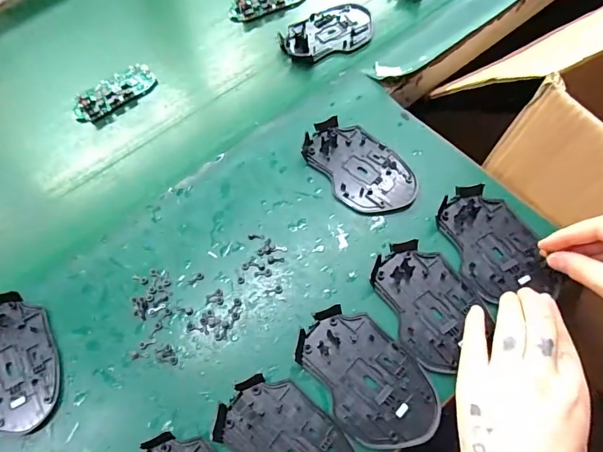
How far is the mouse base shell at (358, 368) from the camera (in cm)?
30.6
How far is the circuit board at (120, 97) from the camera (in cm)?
45.1
